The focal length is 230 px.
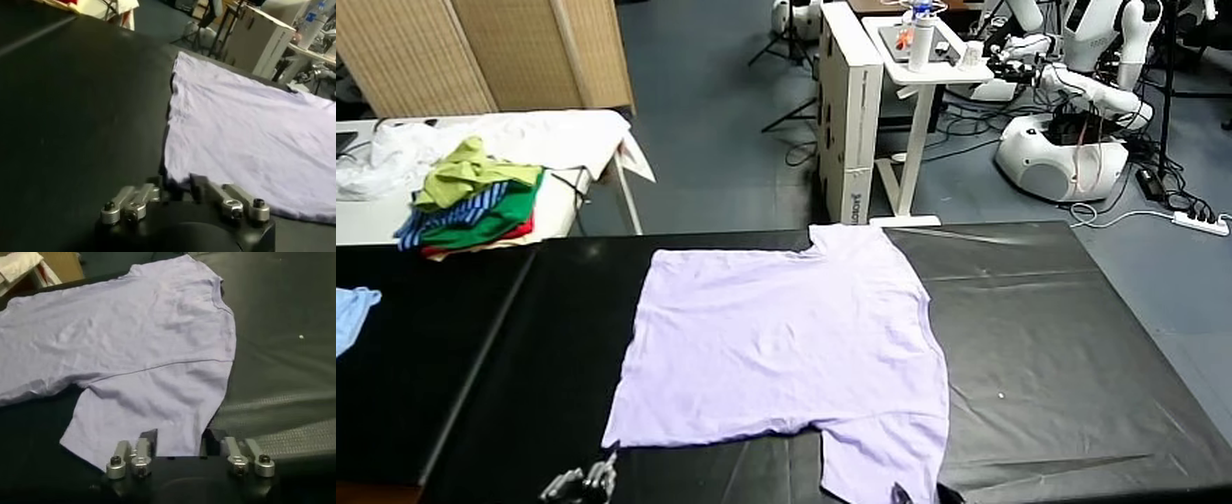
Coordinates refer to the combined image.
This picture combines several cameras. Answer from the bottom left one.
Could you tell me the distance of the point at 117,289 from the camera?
0.528 meters

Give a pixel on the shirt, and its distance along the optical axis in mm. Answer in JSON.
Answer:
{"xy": [122, 341], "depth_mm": 376}

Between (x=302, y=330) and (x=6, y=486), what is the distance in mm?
417

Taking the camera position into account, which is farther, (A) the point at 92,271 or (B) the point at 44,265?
(A) the point at 92,271

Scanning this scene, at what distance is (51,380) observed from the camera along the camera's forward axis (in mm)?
321

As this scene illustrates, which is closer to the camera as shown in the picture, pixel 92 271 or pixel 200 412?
pixel 200 412

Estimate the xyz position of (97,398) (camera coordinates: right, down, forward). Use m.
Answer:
(-0.092, 0.026, 0.295)

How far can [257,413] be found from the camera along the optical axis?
237 mm

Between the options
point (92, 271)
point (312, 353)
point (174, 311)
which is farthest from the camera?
point (92, 271)

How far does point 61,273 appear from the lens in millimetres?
2427

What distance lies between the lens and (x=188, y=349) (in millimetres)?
325

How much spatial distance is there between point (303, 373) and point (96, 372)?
26.6cm

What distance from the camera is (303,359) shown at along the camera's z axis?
0.910 feet

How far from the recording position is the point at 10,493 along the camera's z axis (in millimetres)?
236

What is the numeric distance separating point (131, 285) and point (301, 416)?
1.479ft

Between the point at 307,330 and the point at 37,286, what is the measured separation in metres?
1.308

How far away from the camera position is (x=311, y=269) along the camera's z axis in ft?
1.398

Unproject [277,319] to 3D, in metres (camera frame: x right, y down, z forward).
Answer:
(0.169, -0.090, 0.343)
